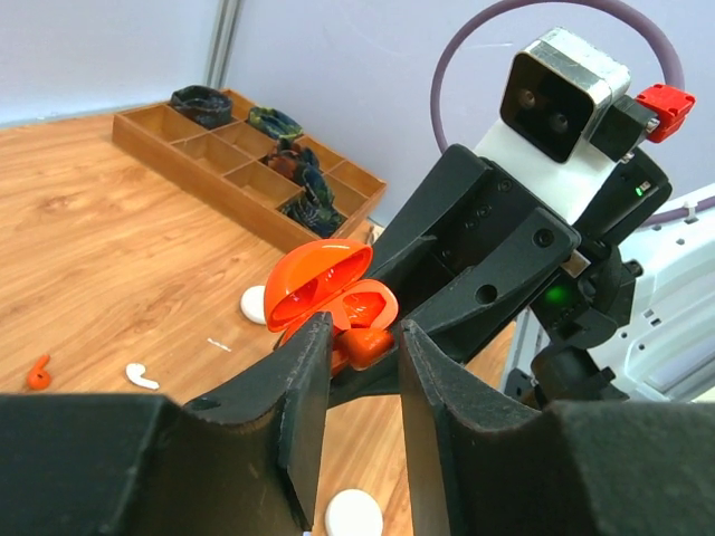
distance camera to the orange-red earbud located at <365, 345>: 5.9 in
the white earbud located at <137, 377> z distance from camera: 15.1 in
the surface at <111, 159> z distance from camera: 23.3 in
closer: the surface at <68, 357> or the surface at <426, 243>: the surface at <426, 243>
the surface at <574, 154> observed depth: 7.5 in
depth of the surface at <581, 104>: 6.6 in
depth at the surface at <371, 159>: 31.7 in
